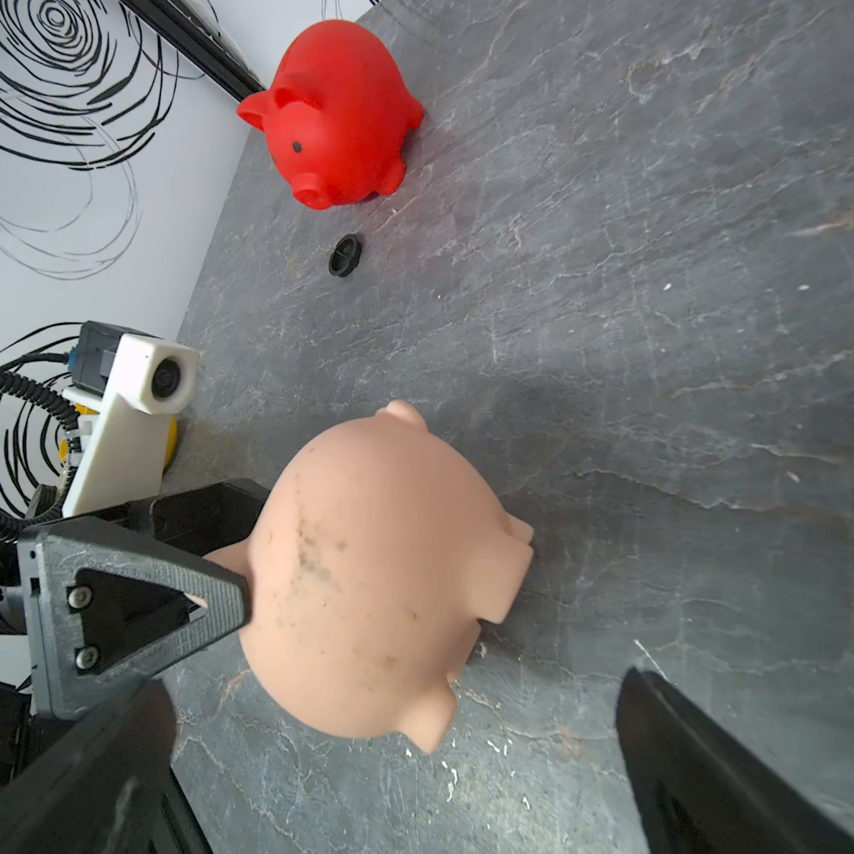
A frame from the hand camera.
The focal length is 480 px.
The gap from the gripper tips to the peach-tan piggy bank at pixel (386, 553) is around 55 mm.
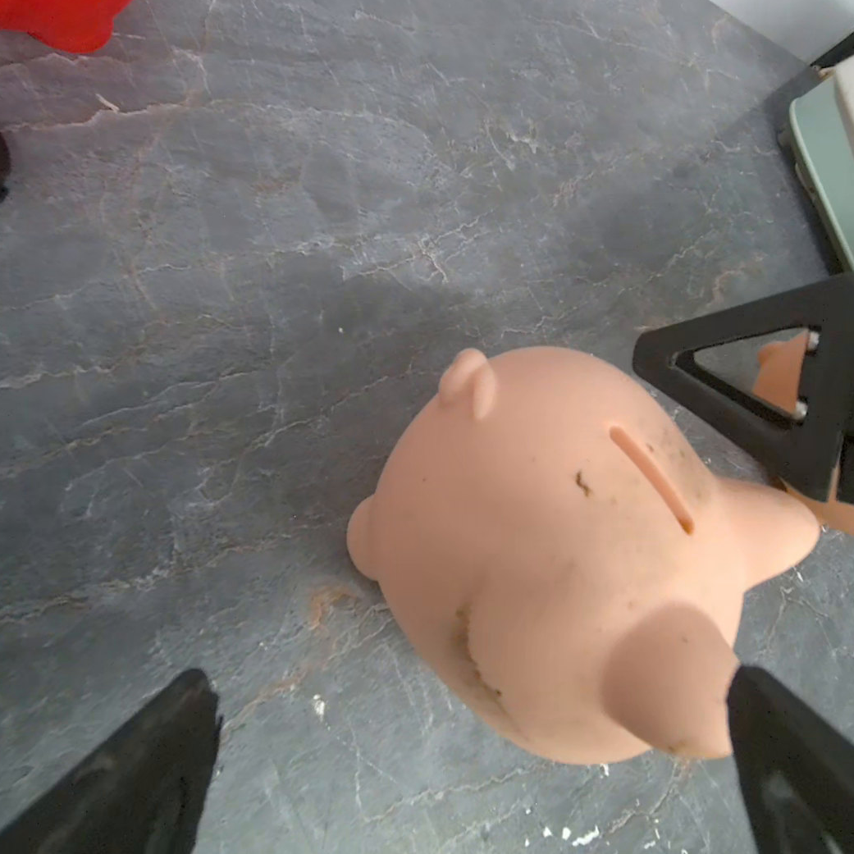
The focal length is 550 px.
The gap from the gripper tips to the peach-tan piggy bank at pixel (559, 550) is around 39 mm.
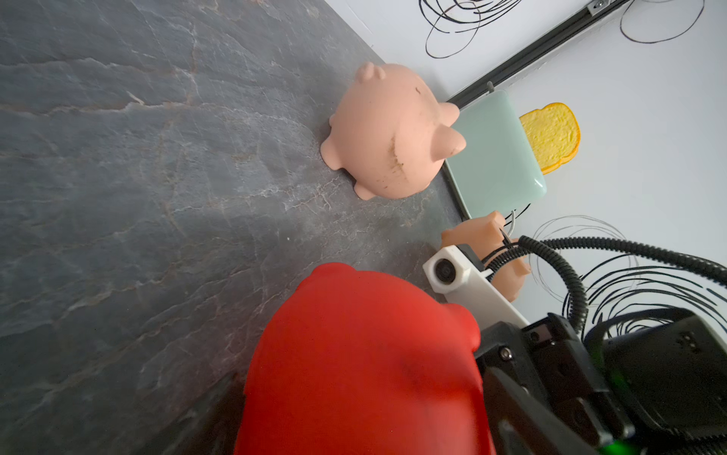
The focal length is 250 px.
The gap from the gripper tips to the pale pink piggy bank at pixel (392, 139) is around 165 mm.
